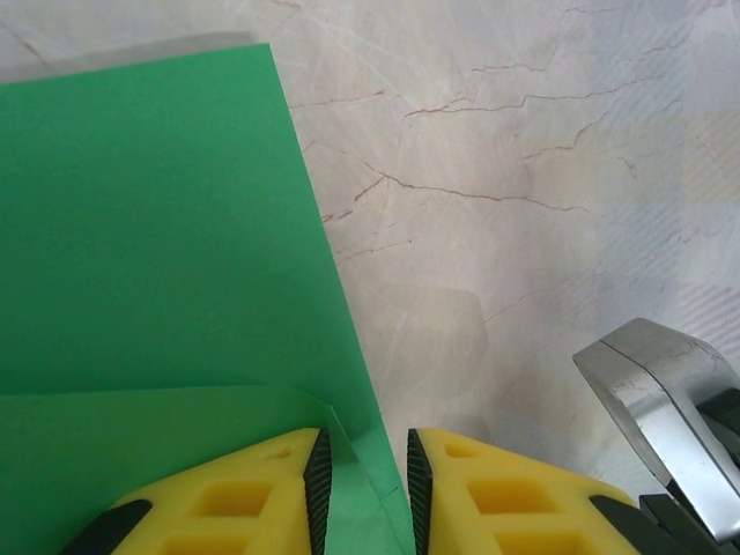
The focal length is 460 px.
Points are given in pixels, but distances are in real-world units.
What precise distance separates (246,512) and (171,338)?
0.098 ft

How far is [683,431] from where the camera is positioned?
95 mm

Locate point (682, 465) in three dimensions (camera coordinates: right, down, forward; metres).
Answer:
(0.068, 0.040, 0.096)

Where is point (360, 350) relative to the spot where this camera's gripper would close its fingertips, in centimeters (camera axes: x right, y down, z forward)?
(-0.2, -1.9, 0.8)

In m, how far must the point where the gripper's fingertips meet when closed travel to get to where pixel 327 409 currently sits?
0.01

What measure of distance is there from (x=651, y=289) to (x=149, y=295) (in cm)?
23.4

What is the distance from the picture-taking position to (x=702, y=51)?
234 mm

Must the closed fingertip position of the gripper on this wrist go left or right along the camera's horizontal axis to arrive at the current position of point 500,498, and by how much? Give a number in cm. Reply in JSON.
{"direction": "right", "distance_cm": 2.1}

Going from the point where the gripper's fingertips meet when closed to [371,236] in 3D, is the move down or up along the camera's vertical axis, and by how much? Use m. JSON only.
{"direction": "up", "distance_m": 0.044}

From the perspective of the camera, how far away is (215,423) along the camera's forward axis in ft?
0.26

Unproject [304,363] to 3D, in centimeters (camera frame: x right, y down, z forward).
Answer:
(-1.2, 1.7, 9.1)

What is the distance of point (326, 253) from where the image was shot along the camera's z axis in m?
0.09

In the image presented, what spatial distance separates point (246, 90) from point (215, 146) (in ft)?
0.04

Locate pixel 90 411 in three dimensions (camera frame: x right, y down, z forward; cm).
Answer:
(-4.1, 2.0, 6.7)

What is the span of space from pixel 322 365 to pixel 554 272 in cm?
9.9

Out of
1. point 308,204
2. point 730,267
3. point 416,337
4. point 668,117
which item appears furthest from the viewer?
point 730,267

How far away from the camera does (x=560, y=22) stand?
0.14 m

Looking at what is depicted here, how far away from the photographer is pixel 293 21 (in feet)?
0.27

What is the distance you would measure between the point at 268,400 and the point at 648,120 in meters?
0.20

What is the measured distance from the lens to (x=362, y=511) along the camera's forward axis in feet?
0.35

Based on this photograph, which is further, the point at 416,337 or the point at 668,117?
the point at 668,117

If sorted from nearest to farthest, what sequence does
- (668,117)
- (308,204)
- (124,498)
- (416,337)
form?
(124,498)
(308,204)
(416,337)
(668,117)

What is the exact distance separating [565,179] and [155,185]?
5.24 inches

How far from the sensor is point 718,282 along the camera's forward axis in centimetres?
31.2

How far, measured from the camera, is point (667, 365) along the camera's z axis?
3.86 inches

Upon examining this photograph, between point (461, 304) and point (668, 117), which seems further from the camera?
point (668, 117)
